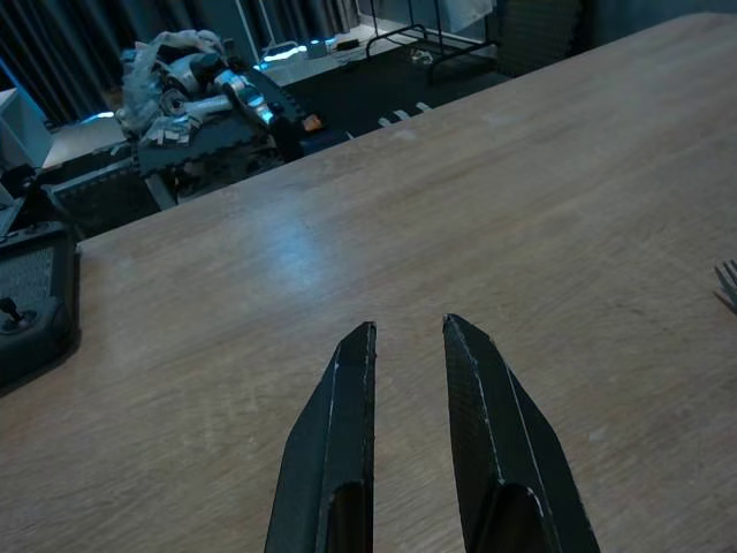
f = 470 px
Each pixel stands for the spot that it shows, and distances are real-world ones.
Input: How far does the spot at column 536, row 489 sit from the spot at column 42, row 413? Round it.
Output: around 33 centimetres
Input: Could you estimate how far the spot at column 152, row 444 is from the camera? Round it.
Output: around 26 centimetres
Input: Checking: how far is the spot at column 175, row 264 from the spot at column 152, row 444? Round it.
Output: around 18 centimetres
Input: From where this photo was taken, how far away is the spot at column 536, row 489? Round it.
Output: around 6 centimetres
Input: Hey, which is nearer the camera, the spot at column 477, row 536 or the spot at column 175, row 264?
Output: the spot at column 477, row 536
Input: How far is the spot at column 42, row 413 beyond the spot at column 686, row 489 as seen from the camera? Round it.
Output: around 11 centimetres
